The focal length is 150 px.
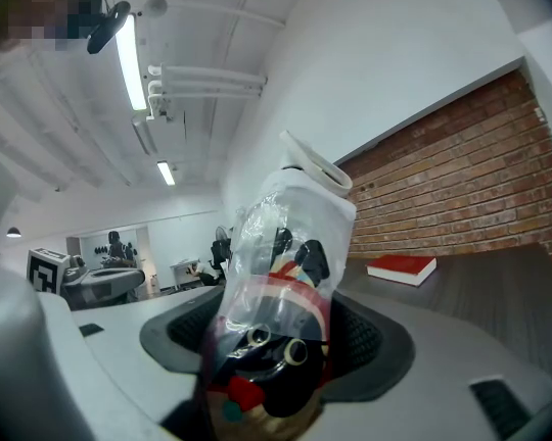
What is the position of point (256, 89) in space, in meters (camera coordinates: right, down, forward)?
(-0.256, -1.696, 1.608)

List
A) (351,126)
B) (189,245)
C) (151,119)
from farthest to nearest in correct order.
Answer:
(189,245), (151,119), (351,126)

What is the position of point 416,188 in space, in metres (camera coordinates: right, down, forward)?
(0.791, -0.172, 0.682)

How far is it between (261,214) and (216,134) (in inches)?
132.98

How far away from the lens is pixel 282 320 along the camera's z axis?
6.5 centimetres

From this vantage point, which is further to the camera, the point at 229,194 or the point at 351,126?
the point at 229,194

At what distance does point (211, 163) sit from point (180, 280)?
3529 millimetres

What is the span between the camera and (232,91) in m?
1.548

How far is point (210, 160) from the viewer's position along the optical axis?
147.03 inches

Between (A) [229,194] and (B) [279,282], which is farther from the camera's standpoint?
(A) [229,194]

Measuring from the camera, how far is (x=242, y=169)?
274.5 centimetres

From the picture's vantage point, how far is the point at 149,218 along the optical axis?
4062 mm

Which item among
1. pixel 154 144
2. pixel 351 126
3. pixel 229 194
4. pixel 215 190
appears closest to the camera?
pixel 351 126

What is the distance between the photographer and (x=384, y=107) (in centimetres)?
60.2

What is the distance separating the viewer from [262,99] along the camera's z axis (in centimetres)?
166.6

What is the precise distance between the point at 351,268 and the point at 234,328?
3.051 feet

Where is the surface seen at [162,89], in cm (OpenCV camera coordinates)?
(-125.8, -143.2, 112.5)

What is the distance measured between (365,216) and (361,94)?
809 mm

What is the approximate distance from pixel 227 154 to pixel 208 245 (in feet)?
9.488

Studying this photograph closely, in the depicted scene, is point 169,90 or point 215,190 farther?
point 215,190

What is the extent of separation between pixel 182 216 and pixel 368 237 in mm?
5045

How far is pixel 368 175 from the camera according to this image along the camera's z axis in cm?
93.6

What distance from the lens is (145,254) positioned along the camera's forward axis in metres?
4.032
